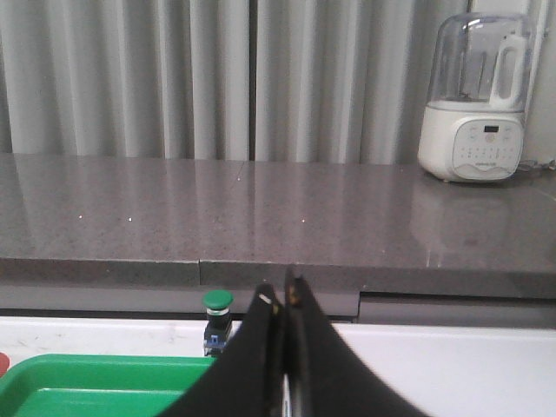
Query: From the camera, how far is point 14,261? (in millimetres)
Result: about 590 mm
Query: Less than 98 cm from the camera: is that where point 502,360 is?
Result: yes
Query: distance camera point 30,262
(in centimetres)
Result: about 59.1 cm
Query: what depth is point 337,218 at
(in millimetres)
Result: about 765 mm
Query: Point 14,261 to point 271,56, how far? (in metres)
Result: about 0.780 m
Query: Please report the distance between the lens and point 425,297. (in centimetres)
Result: about 62.5 cm
